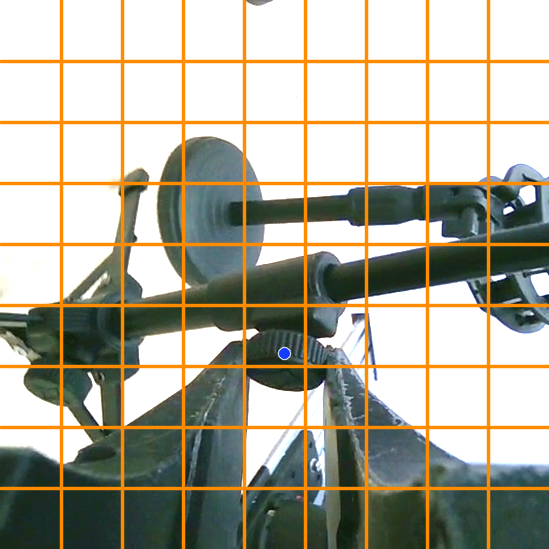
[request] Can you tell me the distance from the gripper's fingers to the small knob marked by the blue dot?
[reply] 24mm
